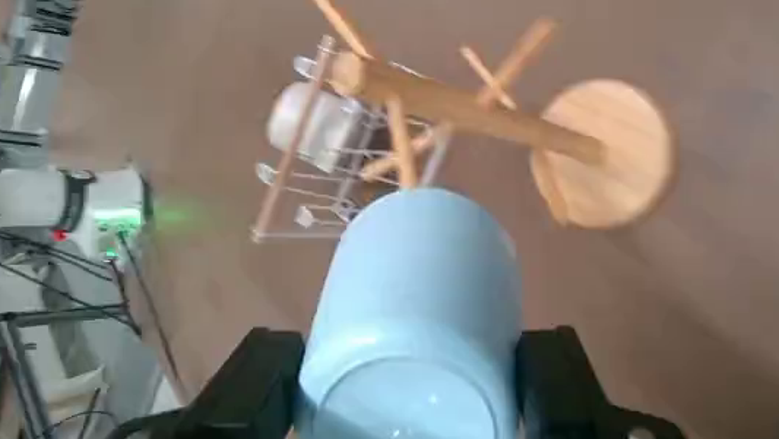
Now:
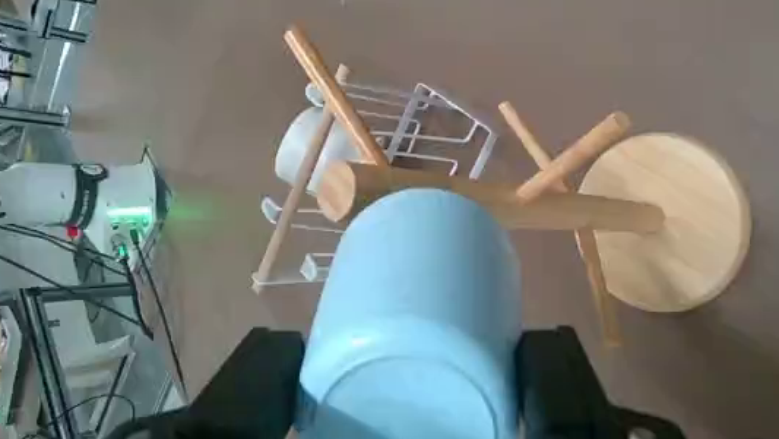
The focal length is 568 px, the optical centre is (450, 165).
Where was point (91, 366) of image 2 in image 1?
[63, 400]
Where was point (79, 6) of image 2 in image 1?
[47, 36]
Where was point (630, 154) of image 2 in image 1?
[577, 100]
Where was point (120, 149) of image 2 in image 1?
[100, 162]
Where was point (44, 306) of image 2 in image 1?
[19, 330]
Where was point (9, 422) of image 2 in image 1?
out of view
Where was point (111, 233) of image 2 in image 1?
[99, 235]
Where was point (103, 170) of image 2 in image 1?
[91, 175]
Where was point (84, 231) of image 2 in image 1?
[71, 235]
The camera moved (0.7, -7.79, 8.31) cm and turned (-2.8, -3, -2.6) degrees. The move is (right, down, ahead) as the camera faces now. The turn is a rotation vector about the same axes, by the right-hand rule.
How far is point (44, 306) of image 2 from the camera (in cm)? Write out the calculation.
Same point in image 1: (19, 330)
Lens distortion: small
Corrected for the turn = (19, 330) rotated by (2.8, 3, 2.6) degrees = (63, 277)
Shift in y = 277 − 306 = -29 px
Pixels from centre = 277 − 165 = 112 px
Depth = (focal length × move down − pixels from centre × move ahead) ÷ shift = (568 × (-7.79) − 112 × 8.31) ÷ (-29) = (-4424.72 − 930.72) ÷ (-29) = -5355.44 ÷ (-29) = 184.7 cm
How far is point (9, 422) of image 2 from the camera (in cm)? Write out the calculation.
Same point in image 1: out of view, so can't triangulate
Depth ≈ 162.0 cm
